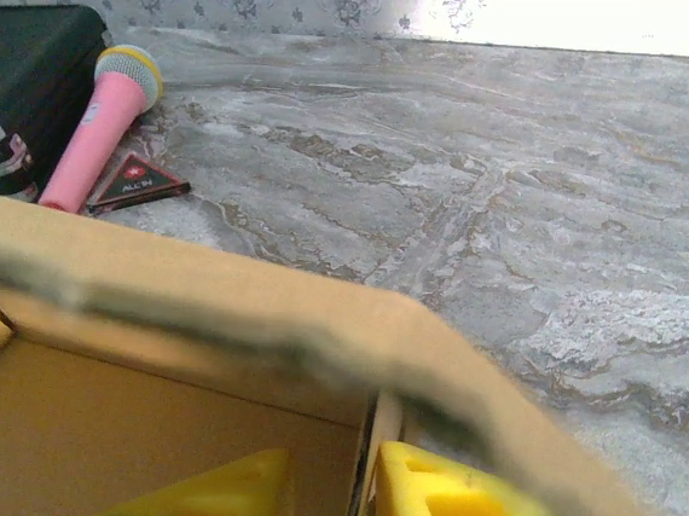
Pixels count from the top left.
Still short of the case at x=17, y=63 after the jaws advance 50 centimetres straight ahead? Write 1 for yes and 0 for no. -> 0
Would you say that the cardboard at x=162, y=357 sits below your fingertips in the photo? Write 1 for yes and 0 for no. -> 0.
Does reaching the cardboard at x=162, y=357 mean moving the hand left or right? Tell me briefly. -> The cardboard at x=162, y=357 is positioned to the gripper's left.
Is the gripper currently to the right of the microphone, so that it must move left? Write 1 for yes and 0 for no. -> 1
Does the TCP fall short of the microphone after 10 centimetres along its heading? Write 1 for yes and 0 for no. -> 1
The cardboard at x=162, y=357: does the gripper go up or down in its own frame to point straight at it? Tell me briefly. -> Go down.
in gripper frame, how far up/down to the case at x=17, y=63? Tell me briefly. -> It's 7.6 centimetres up.
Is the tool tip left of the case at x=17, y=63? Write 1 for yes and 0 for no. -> 0
